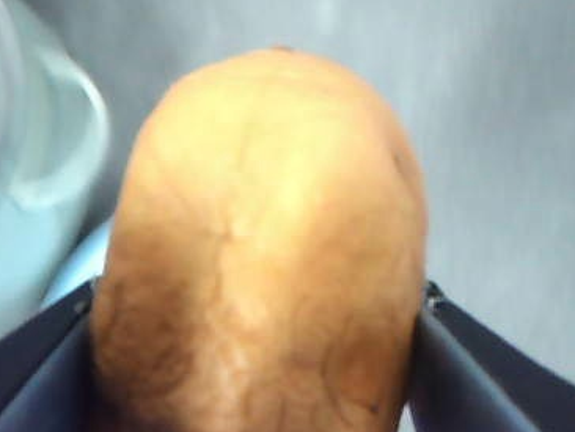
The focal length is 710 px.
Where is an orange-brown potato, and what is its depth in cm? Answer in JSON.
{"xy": [256, 286], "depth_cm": 9.1}
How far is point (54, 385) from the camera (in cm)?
9.8
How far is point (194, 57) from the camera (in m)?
0.452
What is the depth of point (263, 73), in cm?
10.9
